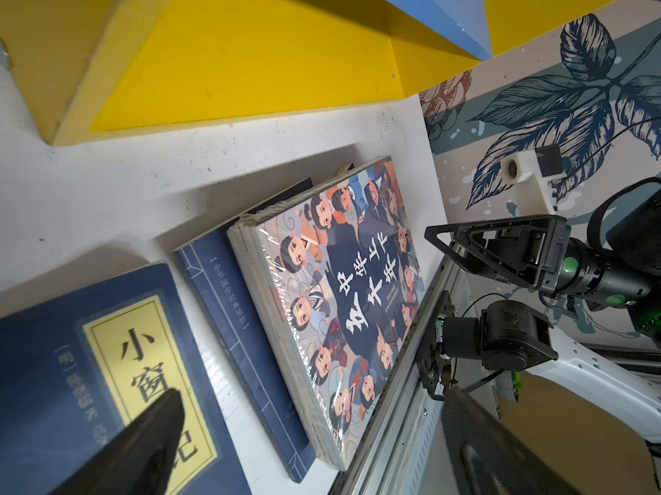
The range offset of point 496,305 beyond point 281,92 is 212 millimetres.
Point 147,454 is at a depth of 73 millimetres.
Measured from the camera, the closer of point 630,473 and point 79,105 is point 79,105.
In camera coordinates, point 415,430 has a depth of 393 millimetres.
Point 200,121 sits 183 millimetres from the camera.
